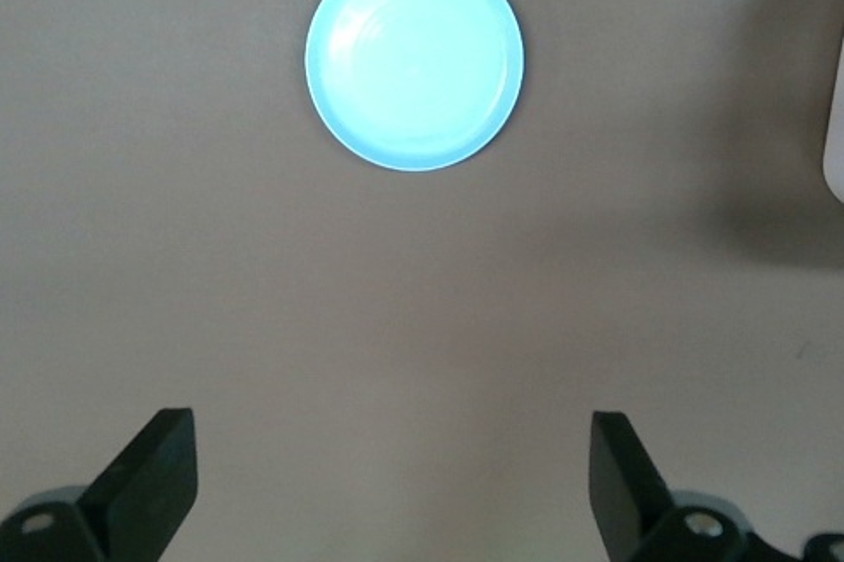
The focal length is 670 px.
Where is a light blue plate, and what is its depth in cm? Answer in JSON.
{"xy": [415, 59], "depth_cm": 58.0}
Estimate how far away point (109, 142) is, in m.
0.61
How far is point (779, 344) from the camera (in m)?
0.63
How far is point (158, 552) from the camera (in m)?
0.13
